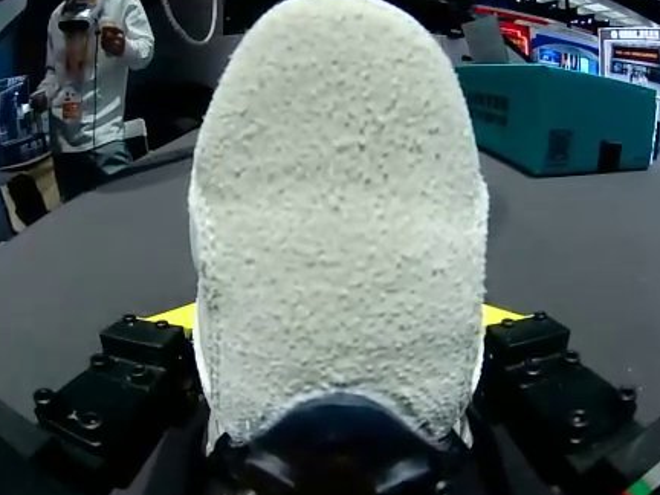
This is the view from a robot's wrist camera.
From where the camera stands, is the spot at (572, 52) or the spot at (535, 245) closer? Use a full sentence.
Between the spot at (535, 245) and the spot at (572, 52), the nearer to the camera turns out to be the spot at (535, 245).

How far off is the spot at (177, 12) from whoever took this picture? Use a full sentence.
Seen from the camera, the spot at (177, 12) lies at a depth of 1.9 m.

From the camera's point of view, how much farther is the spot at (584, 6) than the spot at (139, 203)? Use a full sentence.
The additional distance from the camera to the spot at (584, 6), beyond the spot at (139, 203), is 3.2 m.

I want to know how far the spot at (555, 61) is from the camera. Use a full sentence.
The distance from the camera to the spot at (555, 61) comes out to 4.2 m.

